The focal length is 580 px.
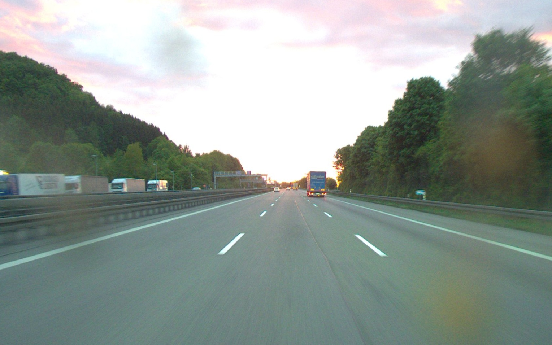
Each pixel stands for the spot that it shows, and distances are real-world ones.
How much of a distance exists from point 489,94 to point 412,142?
2157 cm

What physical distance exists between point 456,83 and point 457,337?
39.5m

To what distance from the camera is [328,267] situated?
11.3 m

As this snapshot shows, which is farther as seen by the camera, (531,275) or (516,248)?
(516,248)

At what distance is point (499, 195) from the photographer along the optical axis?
120 feet

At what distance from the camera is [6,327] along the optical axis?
21.2 ft

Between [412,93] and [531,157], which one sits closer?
[531,157]

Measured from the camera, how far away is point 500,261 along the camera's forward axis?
1259 cm

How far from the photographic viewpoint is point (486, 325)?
21.7 ft

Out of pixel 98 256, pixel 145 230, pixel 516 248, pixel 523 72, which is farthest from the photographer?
pixel 523 72

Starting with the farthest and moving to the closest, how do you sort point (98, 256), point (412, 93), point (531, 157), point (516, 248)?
point (412, 93) > point (531, 157) > point (516, 248) > point (98, 256)

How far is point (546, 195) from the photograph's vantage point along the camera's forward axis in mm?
29765

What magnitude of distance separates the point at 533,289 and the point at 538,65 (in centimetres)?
3566

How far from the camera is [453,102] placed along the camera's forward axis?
4148cm

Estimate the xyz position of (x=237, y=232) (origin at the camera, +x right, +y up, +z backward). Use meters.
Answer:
(-1.30, -1.96, -19.92)

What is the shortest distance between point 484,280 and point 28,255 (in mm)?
9538

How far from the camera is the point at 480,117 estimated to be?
40547 mm

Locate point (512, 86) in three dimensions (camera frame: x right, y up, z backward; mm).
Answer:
(15031, 5205, -36541)

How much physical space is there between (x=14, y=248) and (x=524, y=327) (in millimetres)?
12059

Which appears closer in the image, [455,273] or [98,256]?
[455,273]

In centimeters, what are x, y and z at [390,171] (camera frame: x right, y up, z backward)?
(1563, 15, -7895)

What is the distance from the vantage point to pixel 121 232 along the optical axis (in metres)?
19.3

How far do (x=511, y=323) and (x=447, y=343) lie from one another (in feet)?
4.15
